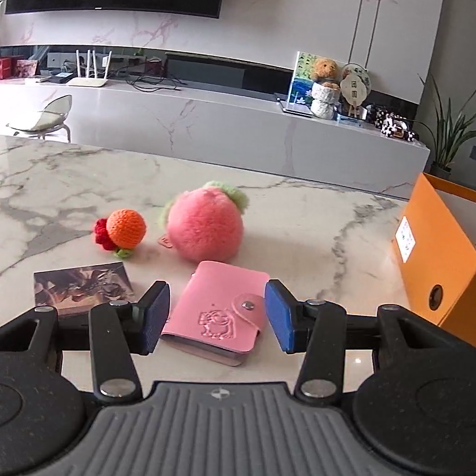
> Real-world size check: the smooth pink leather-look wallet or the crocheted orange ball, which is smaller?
crocheted orange ball
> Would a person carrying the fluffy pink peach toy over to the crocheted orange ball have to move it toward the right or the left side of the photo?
left
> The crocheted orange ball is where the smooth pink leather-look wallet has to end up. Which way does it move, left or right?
left
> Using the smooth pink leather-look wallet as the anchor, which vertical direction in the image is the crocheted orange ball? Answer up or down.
up
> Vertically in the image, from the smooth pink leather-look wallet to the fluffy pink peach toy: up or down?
up
